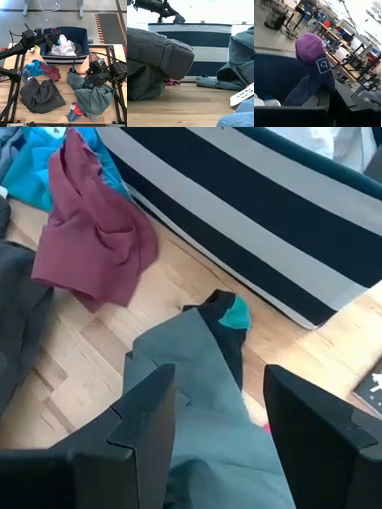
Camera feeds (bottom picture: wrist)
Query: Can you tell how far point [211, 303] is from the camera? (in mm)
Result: 417 mm or so.
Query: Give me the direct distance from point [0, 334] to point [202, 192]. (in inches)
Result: It's about 10 in.
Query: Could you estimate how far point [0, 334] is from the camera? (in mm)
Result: Somewhere near 373 mm.
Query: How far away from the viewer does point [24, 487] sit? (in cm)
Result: Roughly 3 cm from the viewpoint.
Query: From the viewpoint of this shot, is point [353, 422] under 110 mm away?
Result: Yes.
